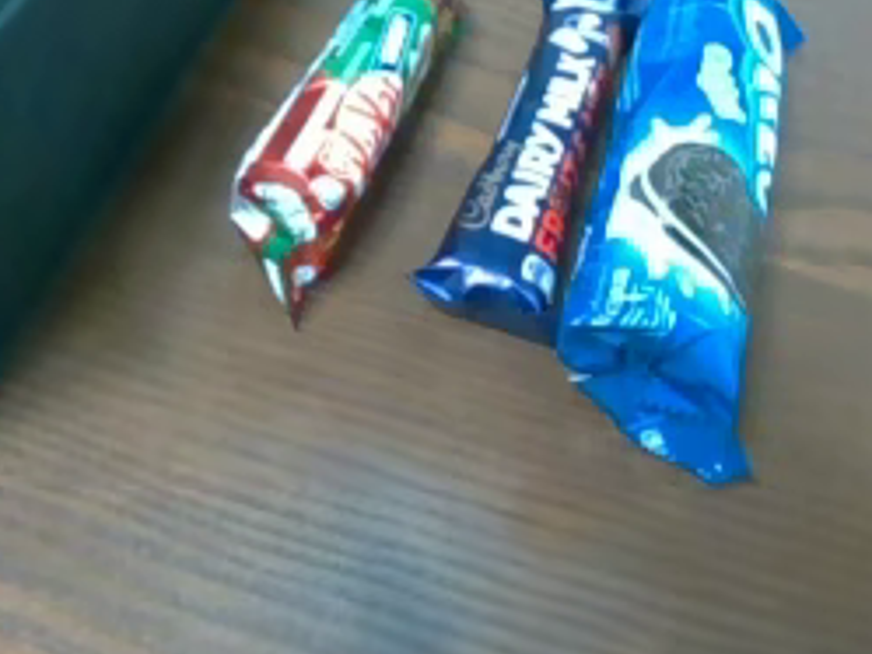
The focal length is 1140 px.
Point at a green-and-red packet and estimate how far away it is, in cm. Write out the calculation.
Pixel: (323, 141)
Edges: (299, 87), (393, 134)
Size in the image = sqrt((393 - 299)^2 + (134 - 87)^2) = 105 px
Physical size ≈ 2.7 cm
Depth = focal length * physical size / size in the image = 1140 * 2.7 / 105 = 29.3 cm
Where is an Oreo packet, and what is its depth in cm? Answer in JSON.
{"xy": [681, 204], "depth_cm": 27.0}
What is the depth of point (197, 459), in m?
0.25
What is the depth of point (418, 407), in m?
0.27
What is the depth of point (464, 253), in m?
0.28
